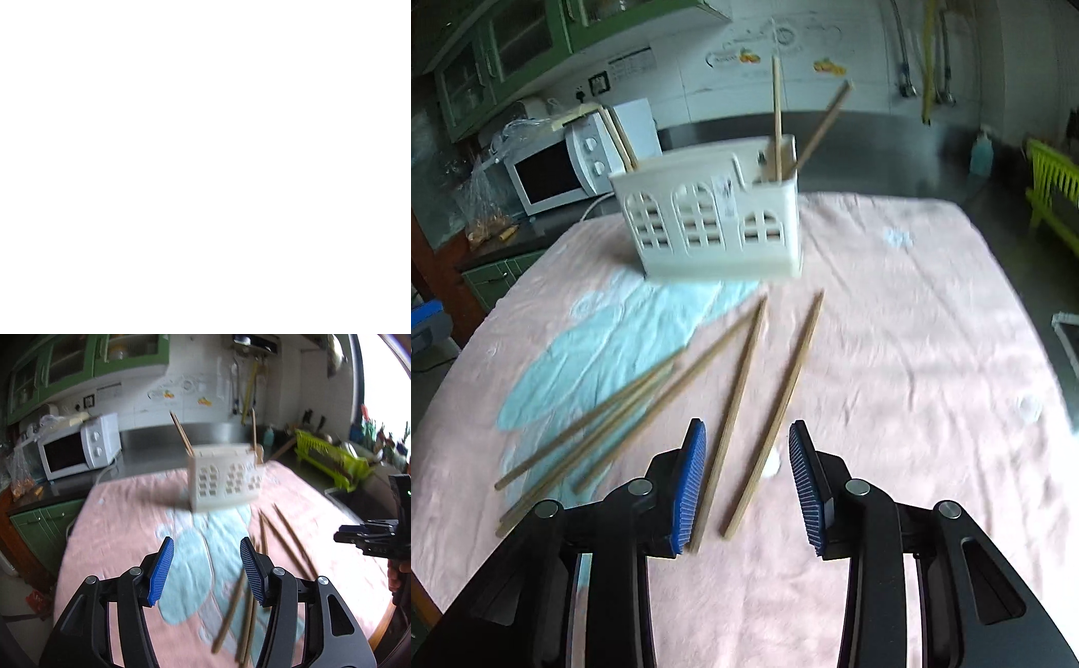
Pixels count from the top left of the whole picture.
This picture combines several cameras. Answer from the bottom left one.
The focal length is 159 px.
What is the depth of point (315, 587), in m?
0.057
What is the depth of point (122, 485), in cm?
47.7
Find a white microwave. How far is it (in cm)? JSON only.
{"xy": [80, 449], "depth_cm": 53.3}
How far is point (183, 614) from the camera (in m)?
0.186
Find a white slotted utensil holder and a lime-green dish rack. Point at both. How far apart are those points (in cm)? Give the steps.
White slotted utensil holder: pixel (226, 477), depth ≈ 33.9 cm
Lime-green dish rack: pixel (331, 462), depth ≈ 56.9 cm
Offset across the image ≈ 56.9 cm
Depth offset = 56.9 - 33.9 = 23.0 cm
Distance = √(offset across the image² + depth offset²) = √(56.9² + 23.0²) = 61.4 cm
